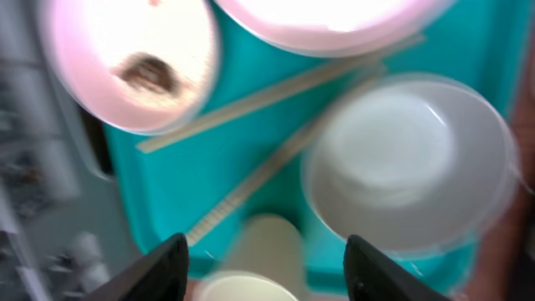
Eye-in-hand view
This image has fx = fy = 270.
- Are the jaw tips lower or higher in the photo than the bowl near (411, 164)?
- In the photo, the jaw tips appear lower than the bowl near (411, 164).
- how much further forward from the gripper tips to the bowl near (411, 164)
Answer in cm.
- Roughly 11.3 centimeters ahead of the tips.
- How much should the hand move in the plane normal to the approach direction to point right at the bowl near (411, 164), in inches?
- It's 4.4 inches to the right and 1.0 inches down.
